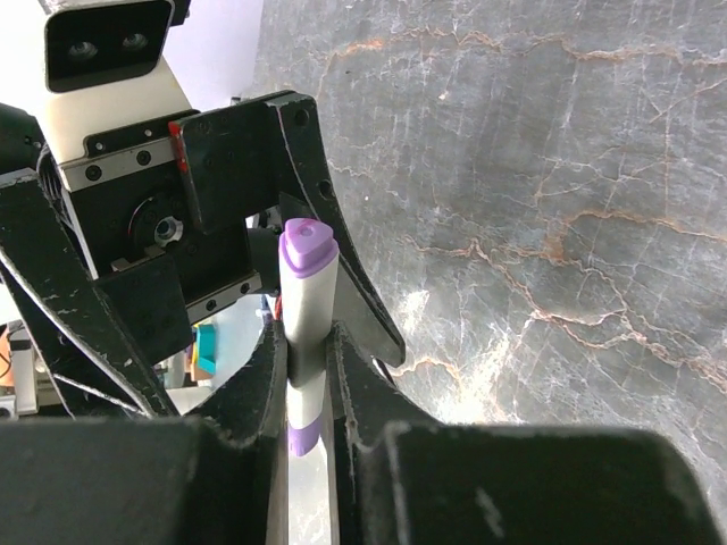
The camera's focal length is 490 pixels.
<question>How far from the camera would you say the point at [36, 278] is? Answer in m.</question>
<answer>0.144</answer>
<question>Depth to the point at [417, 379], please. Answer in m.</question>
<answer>0.287</answer>
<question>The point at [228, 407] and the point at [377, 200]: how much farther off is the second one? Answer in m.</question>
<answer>0.242</answer>
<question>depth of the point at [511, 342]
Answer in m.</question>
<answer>0.221</answer>
